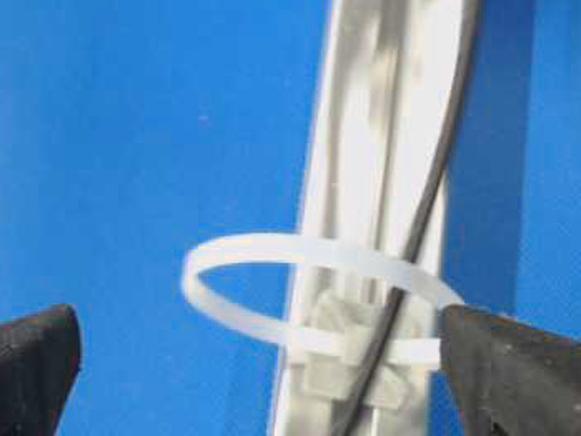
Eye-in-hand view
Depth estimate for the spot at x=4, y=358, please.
0.123 m.
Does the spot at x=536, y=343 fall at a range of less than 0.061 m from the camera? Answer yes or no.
No.
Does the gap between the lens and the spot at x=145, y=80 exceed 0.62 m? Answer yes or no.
No.
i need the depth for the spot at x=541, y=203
0.261 m.
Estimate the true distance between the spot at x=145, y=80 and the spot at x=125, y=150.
0.020 m.
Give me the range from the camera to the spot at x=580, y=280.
0.253 m.
